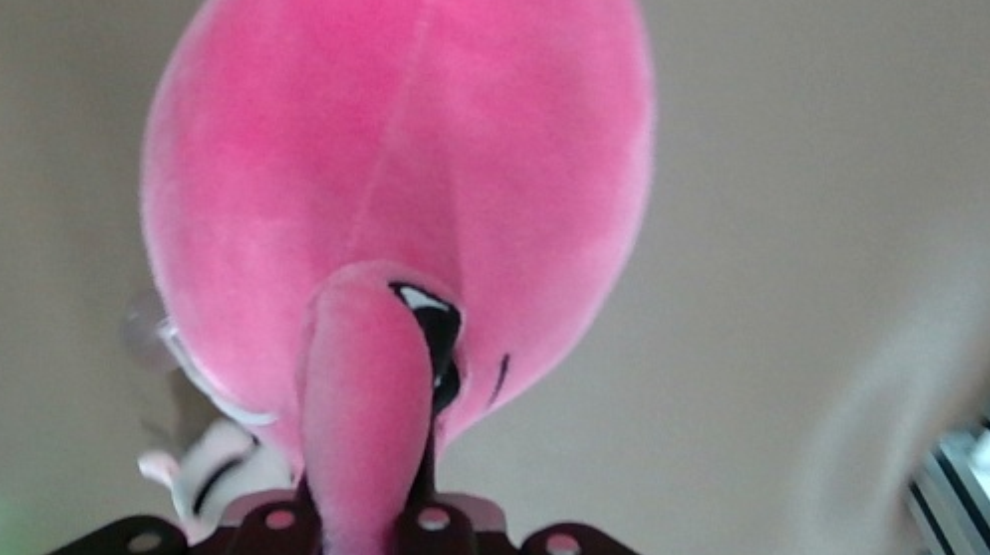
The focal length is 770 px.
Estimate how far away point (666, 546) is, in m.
0.687
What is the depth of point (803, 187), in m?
0.454
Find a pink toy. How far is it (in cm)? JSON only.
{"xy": [399, 148], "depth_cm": 17.1}
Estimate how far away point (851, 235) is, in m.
0.474
